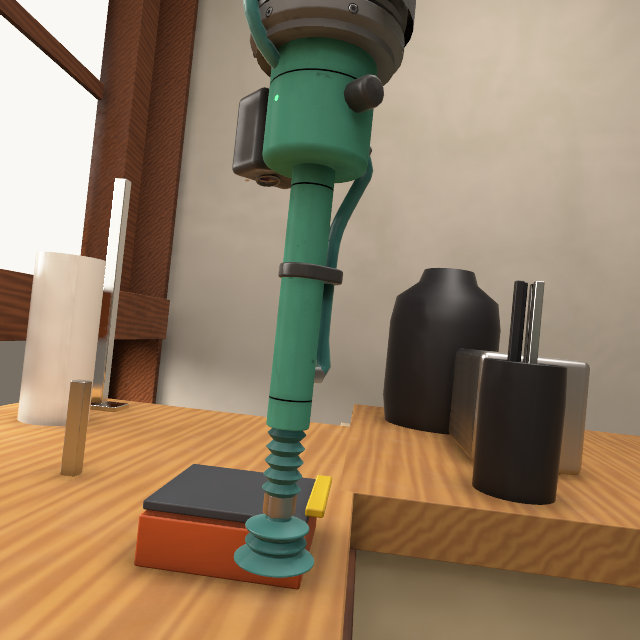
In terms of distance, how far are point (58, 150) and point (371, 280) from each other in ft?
3.296

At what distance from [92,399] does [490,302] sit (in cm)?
86.6

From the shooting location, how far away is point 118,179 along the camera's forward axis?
1049 mm

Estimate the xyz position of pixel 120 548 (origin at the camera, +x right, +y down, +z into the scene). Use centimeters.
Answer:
(-16.5, 18.9, 43.5)

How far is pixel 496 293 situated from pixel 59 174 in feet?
4.491

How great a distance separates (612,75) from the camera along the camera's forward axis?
67.39 inches

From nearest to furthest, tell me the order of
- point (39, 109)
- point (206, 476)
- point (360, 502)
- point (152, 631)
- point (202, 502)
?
1. point (152, 631)
2. point (202, 502)
3. point (206, 476)
4. point (360, 502)
5. point (39, 109)

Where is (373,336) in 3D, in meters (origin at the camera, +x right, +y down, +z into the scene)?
(0.178, 0.055, 1.753)

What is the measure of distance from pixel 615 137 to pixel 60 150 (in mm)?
1702

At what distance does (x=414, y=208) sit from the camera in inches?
69.07

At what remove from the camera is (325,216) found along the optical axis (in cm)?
21.3

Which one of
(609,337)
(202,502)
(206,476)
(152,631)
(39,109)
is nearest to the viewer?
(152,631)

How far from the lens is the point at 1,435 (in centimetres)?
75.9

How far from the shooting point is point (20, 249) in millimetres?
1343

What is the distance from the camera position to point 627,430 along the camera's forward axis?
5.490 feet

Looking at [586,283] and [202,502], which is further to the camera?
[586,283]

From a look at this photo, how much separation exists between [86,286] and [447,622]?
0.745 metres

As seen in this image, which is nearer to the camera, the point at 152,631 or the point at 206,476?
the point at 152,631

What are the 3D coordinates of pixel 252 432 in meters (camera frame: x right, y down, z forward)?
(-0.123, 0.205, 0.959)

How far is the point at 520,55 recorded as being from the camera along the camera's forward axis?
174.0 centimetres

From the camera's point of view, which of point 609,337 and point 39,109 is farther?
point 609,337

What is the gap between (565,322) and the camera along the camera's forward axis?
5.579 feet

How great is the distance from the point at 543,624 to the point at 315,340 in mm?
692
